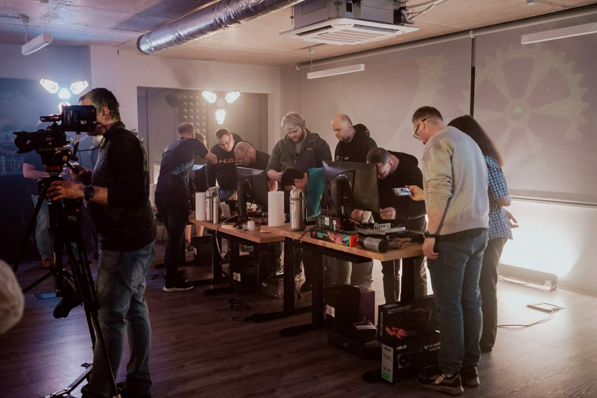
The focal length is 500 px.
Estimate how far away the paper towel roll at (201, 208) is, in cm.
462.5
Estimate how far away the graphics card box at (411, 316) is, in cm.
301.0
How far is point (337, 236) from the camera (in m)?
3.264
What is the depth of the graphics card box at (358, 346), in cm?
338.1
